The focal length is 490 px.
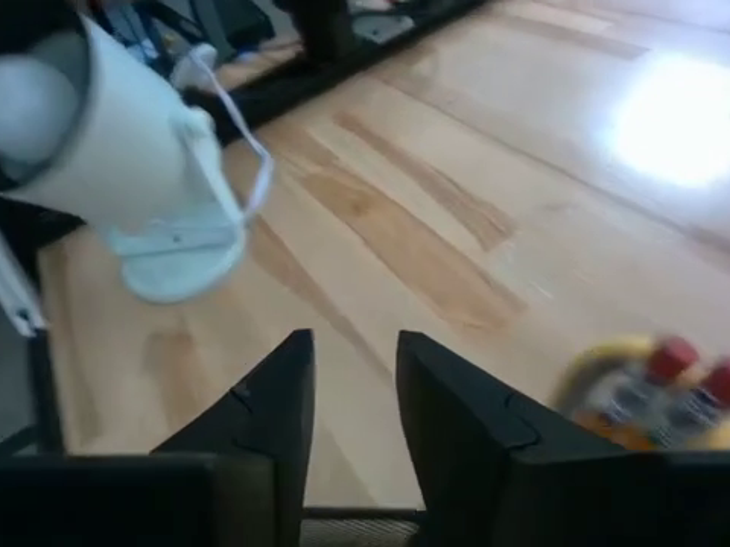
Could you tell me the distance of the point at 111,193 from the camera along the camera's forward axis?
0.866 feet

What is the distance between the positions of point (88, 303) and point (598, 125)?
1.355 feet

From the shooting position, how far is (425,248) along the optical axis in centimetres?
33.9

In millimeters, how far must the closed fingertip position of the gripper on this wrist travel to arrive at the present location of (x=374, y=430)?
163

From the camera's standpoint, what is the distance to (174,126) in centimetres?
28.9

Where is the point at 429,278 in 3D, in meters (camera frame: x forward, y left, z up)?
(0.321, -0.040, -0.003)

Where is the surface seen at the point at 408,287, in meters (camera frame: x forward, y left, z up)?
(0.319, -0.026, -0.009)

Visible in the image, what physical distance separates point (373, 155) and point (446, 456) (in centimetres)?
36.5

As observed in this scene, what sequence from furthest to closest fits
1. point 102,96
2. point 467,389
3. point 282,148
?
point 282,148, point 102,96, point 467,389

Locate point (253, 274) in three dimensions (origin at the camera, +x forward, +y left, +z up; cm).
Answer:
(35.6, 8.2, 0.0)

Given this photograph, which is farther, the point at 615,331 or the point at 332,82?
the point at 332,82

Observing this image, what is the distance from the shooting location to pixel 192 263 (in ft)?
1.18

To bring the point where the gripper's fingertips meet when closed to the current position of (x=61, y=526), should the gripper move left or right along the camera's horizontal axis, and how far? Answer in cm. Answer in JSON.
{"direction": "left", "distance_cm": 2.1}

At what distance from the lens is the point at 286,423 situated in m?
0.07

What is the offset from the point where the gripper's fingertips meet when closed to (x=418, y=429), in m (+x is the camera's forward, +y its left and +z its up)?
(-0.018, -0.010, -0.011)

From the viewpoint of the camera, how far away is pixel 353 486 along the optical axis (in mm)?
242

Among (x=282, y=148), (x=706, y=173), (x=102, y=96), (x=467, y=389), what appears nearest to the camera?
(x=467, y=389)

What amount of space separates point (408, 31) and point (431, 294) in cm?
34.5

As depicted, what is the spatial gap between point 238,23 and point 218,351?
1.70 meters

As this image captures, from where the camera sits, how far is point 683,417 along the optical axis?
0.09 m

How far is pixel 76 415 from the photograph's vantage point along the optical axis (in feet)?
0.99

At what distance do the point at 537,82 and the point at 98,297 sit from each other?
0.41m

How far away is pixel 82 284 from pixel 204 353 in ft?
0.50

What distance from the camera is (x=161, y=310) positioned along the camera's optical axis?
35.0 centimetres

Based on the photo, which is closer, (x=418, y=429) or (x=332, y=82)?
(x=418, y=429)

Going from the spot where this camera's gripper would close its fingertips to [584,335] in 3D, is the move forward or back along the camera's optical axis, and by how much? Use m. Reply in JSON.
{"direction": "forward", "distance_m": 0.164}
